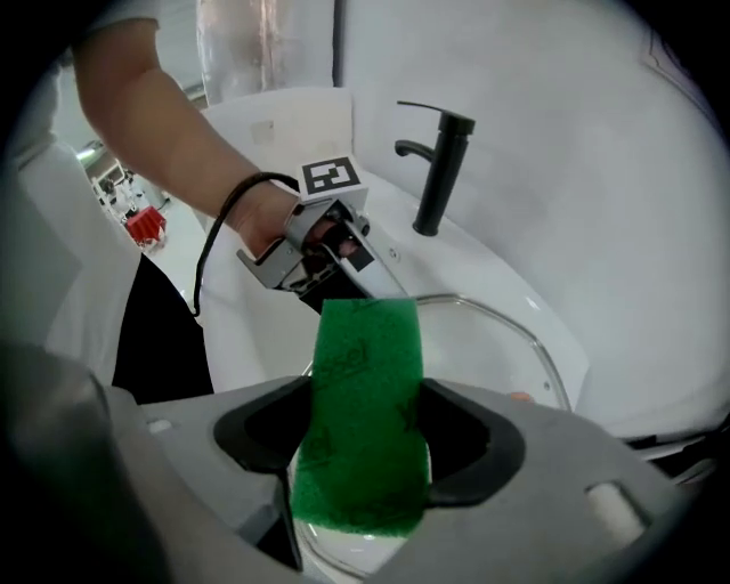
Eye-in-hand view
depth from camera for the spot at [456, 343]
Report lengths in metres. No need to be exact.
0.17

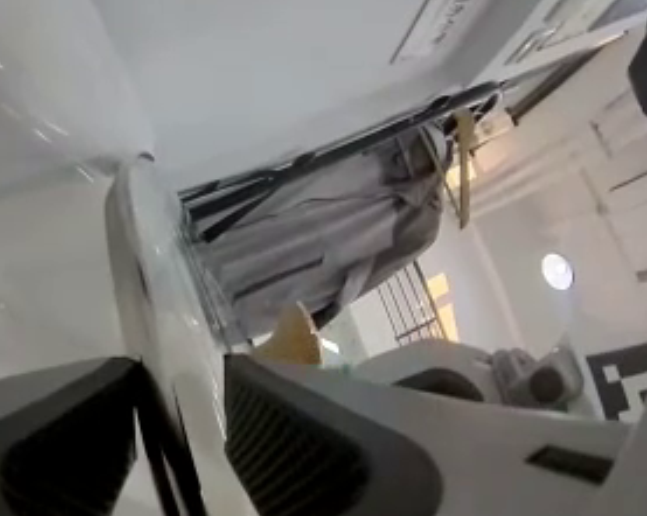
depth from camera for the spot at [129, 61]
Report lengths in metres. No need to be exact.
0.21

